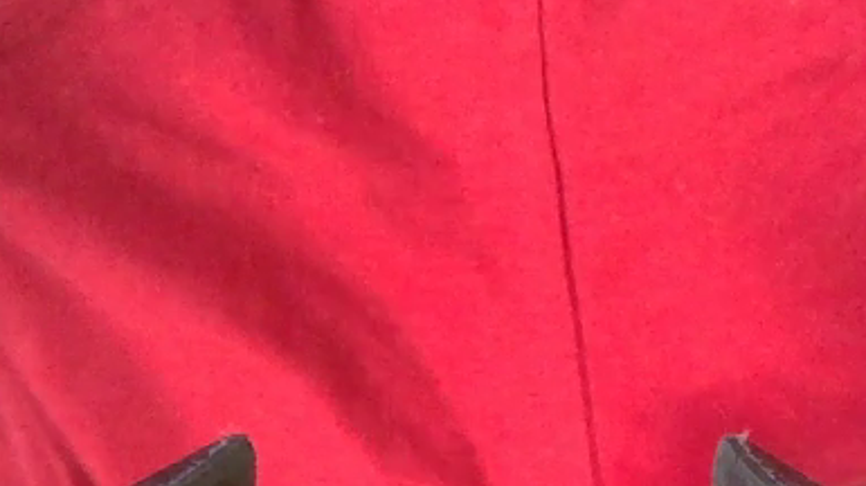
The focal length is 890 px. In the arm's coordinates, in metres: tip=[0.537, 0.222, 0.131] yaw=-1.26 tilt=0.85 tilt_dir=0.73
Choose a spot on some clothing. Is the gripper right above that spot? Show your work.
Clothing: pixel (480, 192)
Where the gripper would land: (665, 375)
Error right in the image ≈ -0.057 m
Error up in the image ≈ 0.052 m
Image right, in the arm's axes = (cos(yaw), sin(yaw)) = (cos(-1.26), sin(-1.26)) = (0.306, -0.952)
Image up, in the arm's axes = (-sin(yaw), cos(yaw)) = (0.952, 0.306)
Move = error right * image right + error up * image up = -0.057 * (0.306, -0.952) + 0.052 * (0.952, 0.306) = (0.032, 0.070) m
New position = tip + move = (0.537, 0.222) + (0.032, 0.070) = (0.569, 0.292) m
Length of the move = sqrt(0.032^2 + 0.070^2) = 0.077 m
Lined up (within 0.02 m)? 0.077 >= 0.02, so no
